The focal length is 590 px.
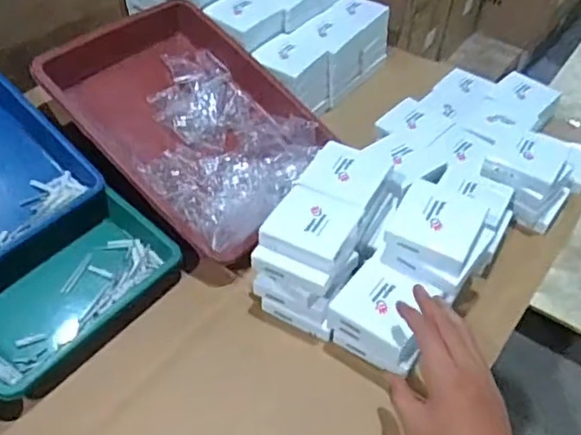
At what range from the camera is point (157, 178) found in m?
0.724

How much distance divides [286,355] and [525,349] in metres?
0.974

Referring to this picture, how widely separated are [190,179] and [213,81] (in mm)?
162

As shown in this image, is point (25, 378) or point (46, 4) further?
point (46, 4)

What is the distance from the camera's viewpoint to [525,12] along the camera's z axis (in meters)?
2.135

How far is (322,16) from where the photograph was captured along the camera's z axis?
89.0cm

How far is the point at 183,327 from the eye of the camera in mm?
653

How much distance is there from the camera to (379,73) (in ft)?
3.186

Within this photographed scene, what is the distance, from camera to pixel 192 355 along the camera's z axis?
0.636 m

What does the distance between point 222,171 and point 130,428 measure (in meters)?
0.325

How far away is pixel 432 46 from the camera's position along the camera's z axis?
2025 millimetres

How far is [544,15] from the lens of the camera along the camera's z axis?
2.125 meters

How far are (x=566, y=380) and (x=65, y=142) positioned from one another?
4.372 feet

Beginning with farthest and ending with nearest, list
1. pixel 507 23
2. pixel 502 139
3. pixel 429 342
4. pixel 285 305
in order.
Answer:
pixel 507 23, pixel 502 139, pixel 285 305, pixel 429 342

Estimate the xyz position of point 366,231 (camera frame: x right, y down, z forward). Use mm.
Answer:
(86, 16, 663)

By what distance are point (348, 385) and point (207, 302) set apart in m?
0.185

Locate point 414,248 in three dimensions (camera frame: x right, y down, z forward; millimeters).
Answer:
(129, 33, 609)

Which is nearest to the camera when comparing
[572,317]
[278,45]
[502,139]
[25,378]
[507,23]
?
[25,378]

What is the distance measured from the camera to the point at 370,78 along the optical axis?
959 mm

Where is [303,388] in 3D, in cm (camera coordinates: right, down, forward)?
(1.4, 17.8, 61.1)

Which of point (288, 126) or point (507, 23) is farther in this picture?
point (507, 23)

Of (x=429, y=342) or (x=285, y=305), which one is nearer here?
(x=429, y=342)

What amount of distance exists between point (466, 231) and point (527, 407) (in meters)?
0.946
